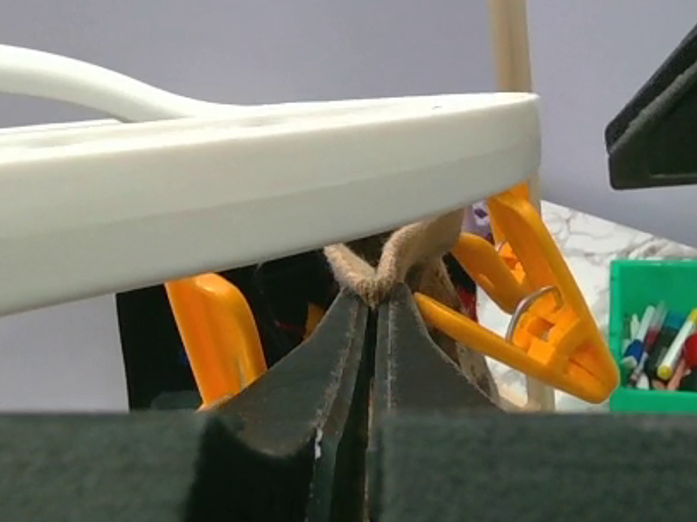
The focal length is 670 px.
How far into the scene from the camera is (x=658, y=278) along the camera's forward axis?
27.40 inches

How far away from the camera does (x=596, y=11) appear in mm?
814

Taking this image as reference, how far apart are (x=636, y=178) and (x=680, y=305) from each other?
0.556 metres

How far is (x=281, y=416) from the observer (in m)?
0.079

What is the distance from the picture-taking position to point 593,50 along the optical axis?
0.846 meters

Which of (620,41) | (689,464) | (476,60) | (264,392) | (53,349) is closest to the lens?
(689,464)

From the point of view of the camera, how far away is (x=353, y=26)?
2.431 ft

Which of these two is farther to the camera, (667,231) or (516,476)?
(667,231)

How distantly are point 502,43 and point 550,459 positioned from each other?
45.4 centimetres

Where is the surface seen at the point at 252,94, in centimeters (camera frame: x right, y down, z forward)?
(-9.8, -17.1, 69.2)

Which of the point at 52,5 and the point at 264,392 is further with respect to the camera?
the point at 52,5

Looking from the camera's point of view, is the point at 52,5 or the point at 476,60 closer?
the point at 52,5

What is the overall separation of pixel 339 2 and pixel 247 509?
0.737 m

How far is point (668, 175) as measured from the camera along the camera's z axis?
0.209 m

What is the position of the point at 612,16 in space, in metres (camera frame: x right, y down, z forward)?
(0.333, -0.309, 0.800)

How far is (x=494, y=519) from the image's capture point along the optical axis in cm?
3.1

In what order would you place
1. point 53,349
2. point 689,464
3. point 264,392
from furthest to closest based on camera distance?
point 53,349 > point 264,392 > point 689,464

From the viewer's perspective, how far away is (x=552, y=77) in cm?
92.0

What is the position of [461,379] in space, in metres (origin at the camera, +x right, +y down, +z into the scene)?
(0.015, 0.016, 0.091)

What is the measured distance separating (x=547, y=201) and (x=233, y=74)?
0.577m

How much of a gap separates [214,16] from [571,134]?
0.548 metres

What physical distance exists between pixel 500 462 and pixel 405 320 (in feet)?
0.279

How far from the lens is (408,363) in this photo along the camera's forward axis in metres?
0.097
